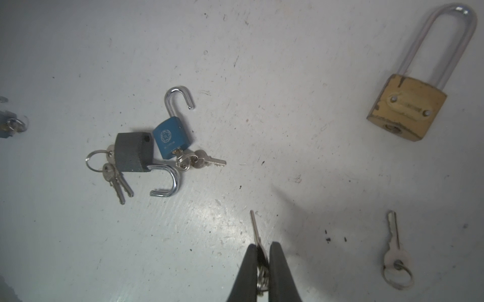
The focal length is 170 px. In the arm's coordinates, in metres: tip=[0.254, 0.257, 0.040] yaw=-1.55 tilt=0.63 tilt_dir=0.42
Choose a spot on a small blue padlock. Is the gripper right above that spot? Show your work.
Small blue padlock: at (170, 135)
Going straight down, the gripper lands at: (258, 256)
Error right in the picture ≈ -0.077 m
Error up in the picture ≈ 0.073 m
Picture right, in the arm's axes = (cos(yaw), sin(yaw)) = (cos(-1.55), sin(-1.55)) = (0.021, -1.000)
Picture up, in the arm's axes = (-sin(yaw), cos(yaw)) = (1.000, 0.021)
Move = error right · picture right + error up · picture up = -0.077 · (0.021, -1.000) + 0.073 · (1.000, 0.021) = (0.071, 0.079) m
New position = tip + move = (0.254, 0.257) + (0.071, 0.079) = (0.325, 0.336) m
Distance to move = √(0.071² + 0.079²) = 0.106 m
Lined up (within 0.02 m)? 0.106 ≥ 0.02, so no
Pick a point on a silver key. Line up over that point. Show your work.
Silver key: at (110, 156)
Going straight down, the gripper lands at: (258, 256)
Error right in the picture ≈ -0.152 m
Error up in the picture ≈ 0.060 m
Picture right, in the arm's axes = (cos(yaw), sin(yaw)) = (cos(-1.55), sin(-1.55)) = (0.021, -1.000)
Picture up, in the arm's axes = (-sin(yaw), cos(yaw)) = (1.000, 0.021)
Move = error right · picture right + error up · picture up = -0.152 · (0.021, -1.000) + 0.060 · (1.000, 0.021) = (0.057, 0.153) m
New position = tip + move = (0.254, 0.257) + (0.057, 0.153) = (0.311, 0.410) m
Distance to move = √(0.057² + 0.153²) = 0.163 m
Lined up before the move (within 0.02 m)? 0.163 ≥ 0.02, so no
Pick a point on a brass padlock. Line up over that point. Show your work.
Brass padlock: at (409, 103)
Going straight down, the gripper lands at: (258, 256)
Error right in the picture ≈ 0.083 m
Error up in the picture ≈ 0.078 m
Picture right, in the arm's axes = (cos(yaw), sin(yaw)) = (cos(-1.55), sin(-1.55)) = (0.021, -1.000)
Picture up, in the arm's axes = (-sin(yaw), cos(yaw)) = (1.000, 0.021)
Move = error right · picture right + error up · picture up = 0.083 · (0.021, -1.000) + 0.078 · (1.000, 0.021) = (0.080, -0.081) m
New position = tip + move = (0.254, 0.257) + (0.080, -0.081) = (0.334, 0.176) m
Distance to move = √(0.080² + (-0.081)²) = 0.114 m
Lined up before the move (within 0.02 m)? 0.114 ≥ 0.02, so no
